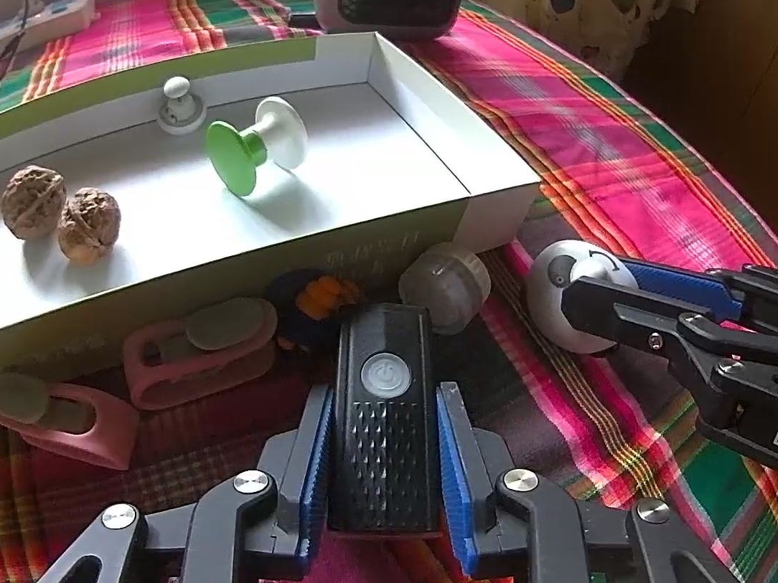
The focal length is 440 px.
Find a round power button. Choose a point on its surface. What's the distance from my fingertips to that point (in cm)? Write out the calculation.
Where the fingertips would meet: pixel (382, 399), depth ≈ 13.1 cm
Round power button: pixel (385, 373), depth ≈ 11.4 cm
Forward = object depth − fingertip depth = 11.4 − 13.1 = -1.7 cm
Right of the fingertips ≈ 0.1 cm
Down from the fingertips ≈ -1.1 cm
Straight-line distance = √(forward² + right² + down²) = √((-1.7)² + 0.1² + (-1.1)²) = 2.0 cm
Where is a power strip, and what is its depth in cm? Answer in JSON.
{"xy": [69, 14], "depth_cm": 28.0}
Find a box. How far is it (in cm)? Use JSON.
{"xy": [401, 170], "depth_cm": 20.3}
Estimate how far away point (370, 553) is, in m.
0.105
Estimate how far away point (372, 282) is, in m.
0.154
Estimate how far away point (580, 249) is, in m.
0.153
